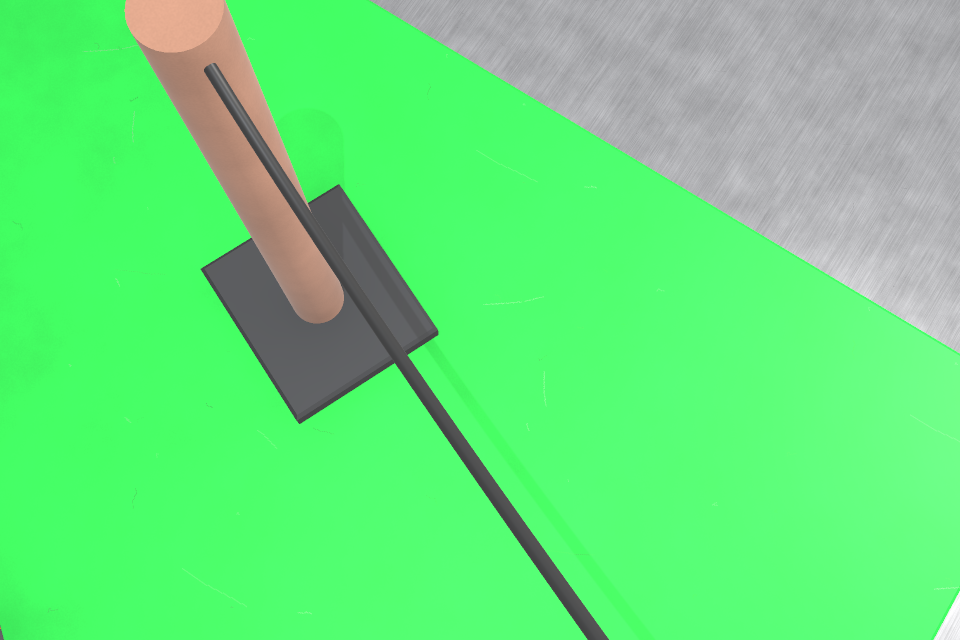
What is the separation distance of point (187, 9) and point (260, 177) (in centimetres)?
10.1

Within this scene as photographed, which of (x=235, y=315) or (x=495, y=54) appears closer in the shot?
(x=235, y=315)

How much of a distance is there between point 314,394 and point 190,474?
3.12 inches

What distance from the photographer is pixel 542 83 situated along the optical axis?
5.123 feet

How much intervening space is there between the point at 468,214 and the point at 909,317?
3.251ft

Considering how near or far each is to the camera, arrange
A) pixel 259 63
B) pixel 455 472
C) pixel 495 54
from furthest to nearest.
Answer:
pixel 495 54, pixel 259 63, pixel 455 472

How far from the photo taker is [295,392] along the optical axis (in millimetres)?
618

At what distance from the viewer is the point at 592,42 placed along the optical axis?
157.7cm

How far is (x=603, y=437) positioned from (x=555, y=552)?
6.6 cm

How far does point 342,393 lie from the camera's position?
62.5 centimetres

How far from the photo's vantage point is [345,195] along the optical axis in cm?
64.7

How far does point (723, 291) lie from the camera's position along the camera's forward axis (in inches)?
25.51

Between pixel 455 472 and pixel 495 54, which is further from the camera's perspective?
pixel 495 54

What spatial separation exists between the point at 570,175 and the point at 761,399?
6.44 inches

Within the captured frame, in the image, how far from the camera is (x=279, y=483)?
0.621m

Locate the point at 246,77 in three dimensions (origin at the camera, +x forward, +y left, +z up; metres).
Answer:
(0.368, 0.073, 0.076)

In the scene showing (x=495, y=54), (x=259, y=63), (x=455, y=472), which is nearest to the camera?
(x=455, y=472)

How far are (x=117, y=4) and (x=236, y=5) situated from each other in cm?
7.0

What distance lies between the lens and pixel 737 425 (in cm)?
62.9

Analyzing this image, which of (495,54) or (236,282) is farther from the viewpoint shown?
(495,54)

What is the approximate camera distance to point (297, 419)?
61.6 centimetres

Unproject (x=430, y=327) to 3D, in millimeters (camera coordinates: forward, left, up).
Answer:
(627, 26, -4)

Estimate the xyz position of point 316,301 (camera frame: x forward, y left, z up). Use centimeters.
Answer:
(58.8, 8.2, 0.9)
